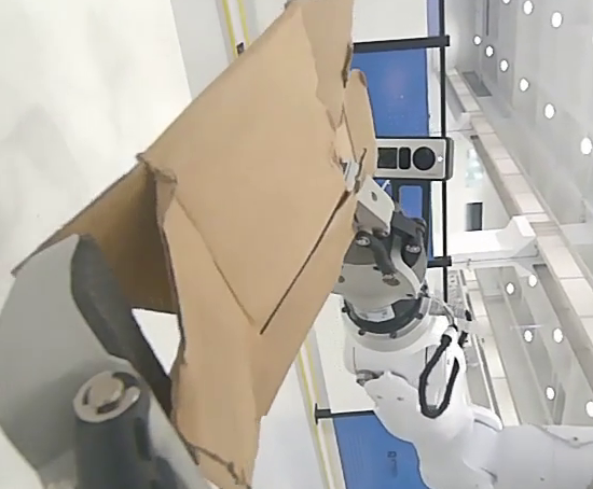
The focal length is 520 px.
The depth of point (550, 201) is 669.1 centimetres.
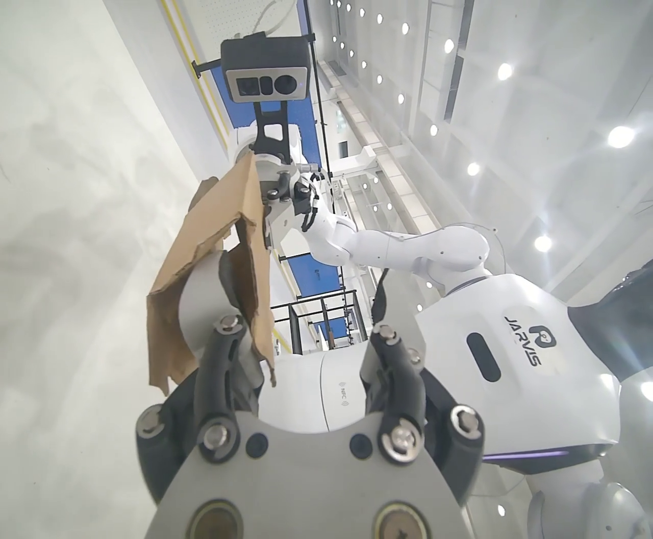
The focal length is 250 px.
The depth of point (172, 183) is 45.0 centimetres.
